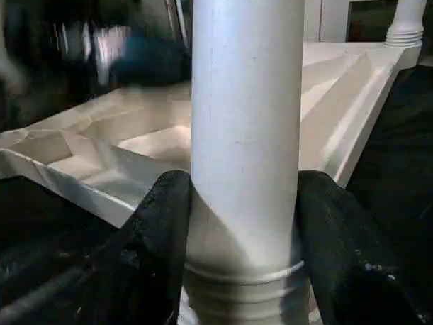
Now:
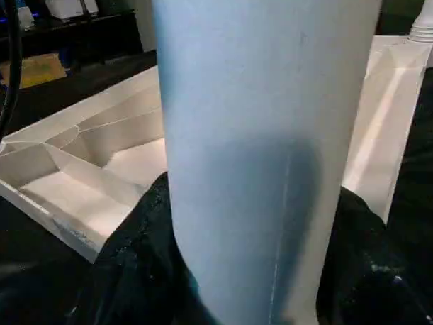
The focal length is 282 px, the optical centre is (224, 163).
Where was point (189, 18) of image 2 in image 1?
out of view
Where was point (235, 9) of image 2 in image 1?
out of view
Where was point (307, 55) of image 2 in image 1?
out of view
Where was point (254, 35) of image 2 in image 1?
out of view
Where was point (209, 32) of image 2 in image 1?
out of view
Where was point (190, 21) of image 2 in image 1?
out of view
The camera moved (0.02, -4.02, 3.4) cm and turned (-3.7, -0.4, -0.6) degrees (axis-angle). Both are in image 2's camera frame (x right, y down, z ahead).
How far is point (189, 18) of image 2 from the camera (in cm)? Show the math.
Same point in image 1: out of view, so can't triangulate
Depth: about 5.0 cm
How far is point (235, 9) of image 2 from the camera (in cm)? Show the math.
Same point in image 1: out of view, so can't triangulate
Depth: about 4.7 cm
